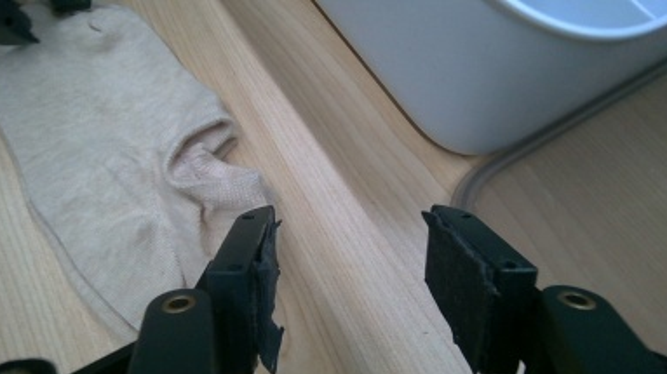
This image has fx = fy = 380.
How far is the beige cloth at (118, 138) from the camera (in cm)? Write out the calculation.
Physical span ≈ 8.7 cm
Edges: (33, 211), (191, 77)
Apparent span = √((191 - 33)² + (211 - 77)²) = 207 px
Distance from the camera = focal length · physical span / apparent span = 380 · 8.7 / 207 = 16.0 cm
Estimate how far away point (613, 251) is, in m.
0.167
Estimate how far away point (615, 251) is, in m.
0.167
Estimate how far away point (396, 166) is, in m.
0.175
